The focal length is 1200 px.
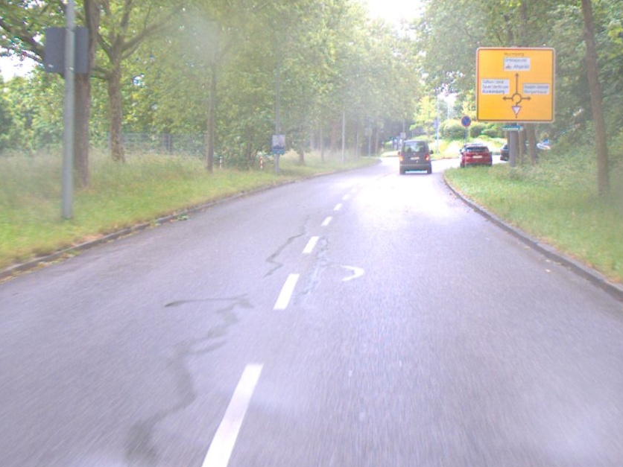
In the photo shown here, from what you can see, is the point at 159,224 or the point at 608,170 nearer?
the point at 159,224

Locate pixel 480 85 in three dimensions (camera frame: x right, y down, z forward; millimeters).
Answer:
(5961, -4985, 42032)

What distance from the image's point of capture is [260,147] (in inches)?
2401

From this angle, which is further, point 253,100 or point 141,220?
point 253,100

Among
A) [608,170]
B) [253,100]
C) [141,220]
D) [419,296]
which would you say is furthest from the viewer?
[253,100]

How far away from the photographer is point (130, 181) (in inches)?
1464

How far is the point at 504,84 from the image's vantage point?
41.9 meters

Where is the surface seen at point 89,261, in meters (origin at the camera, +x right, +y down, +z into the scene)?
(-3.10, 0.36, 17.29)

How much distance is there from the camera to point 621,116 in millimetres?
38401

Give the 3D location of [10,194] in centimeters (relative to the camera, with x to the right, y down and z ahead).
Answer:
(-634, -80, 2602)

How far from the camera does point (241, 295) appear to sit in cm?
1288

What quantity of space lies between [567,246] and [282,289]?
558cm

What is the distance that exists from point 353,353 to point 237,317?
2.31 meters

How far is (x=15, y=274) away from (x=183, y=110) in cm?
3892

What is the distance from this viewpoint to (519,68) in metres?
41.8

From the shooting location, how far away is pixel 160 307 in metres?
12.0

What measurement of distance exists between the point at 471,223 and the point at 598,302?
1250 cm

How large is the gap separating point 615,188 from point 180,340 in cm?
1920

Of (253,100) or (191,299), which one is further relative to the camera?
(253,100)

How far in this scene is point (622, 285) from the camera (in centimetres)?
1315

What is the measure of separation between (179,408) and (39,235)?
35.3 feet

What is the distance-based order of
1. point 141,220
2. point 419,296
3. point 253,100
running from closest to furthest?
point 419,296 < point 141,220 < point 253,100

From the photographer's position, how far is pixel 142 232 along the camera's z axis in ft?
75.4
